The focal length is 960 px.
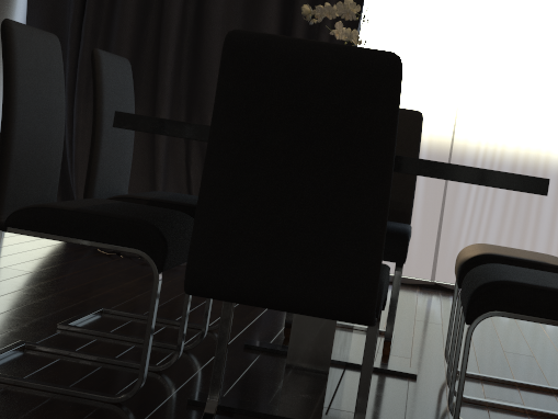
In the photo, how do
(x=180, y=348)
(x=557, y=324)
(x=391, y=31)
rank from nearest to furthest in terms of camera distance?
(x=557, y=324), (x=180, y=348), (x=391, y=31)

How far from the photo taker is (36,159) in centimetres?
281

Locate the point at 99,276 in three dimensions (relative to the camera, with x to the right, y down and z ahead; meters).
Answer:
(-0.82, 0.30, 4.51)

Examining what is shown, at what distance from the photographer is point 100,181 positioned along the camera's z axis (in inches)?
133

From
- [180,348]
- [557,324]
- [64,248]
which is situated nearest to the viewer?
[557,324]

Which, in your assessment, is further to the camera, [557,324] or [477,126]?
[477,126]

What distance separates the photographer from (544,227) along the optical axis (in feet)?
18.6

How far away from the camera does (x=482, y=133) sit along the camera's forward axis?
5613mm

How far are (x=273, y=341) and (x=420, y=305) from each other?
63.3 inches

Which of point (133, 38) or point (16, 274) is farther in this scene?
point (133, 38)

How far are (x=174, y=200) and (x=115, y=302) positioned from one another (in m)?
0.81

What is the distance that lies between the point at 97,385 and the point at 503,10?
3.72 metres

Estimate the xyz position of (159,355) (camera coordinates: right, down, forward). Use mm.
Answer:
(-383, 468, 3205)

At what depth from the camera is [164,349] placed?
3.30 metres

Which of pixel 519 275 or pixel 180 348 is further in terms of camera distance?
pixel 180 348

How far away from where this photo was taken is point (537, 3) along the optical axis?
5585mm

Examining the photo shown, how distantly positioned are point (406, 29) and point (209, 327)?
2.71 m

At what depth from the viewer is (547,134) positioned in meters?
5.67

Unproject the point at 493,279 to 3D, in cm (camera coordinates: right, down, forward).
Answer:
(55, 18, 248)

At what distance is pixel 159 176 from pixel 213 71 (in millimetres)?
669

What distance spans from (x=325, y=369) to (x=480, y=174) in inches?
29.6

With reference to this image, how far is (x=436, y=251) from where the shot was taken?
5.73 metres

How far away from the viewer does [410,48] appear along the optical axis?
566 centimetres
